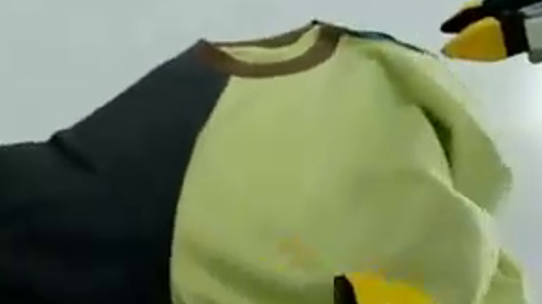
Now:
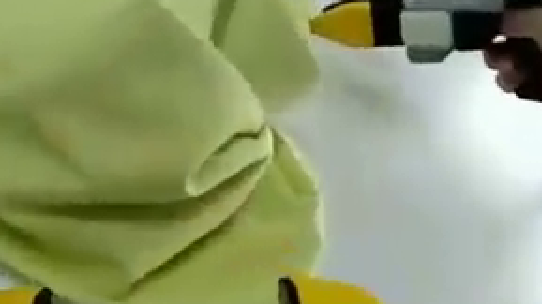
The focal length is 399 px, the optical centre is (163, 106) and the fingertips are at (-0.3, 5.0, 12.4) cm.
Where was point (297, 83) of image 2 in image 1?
[499, 193]
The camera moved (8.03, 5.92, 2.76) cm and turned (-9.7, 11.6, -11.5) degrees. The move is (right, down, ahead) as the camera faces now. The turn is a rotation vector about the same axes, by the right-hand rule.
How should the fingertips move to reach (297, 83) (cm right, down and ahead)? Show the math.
Match in image 1: (499, 193)
Lens distortion: too large to triangulate
Depth by eye ≈ 16.7 cm
Right of the camera ≈ 5.9 cm
Down from the camera ≈ -1.0 cm
From the fingertips = (right, down, depth) - fingertips = (5.9, -1.0, 16.7) - (-0.3, 5.0, 12.4) = (6.2, -6.0, 4.3) cm
Between the fingers? no
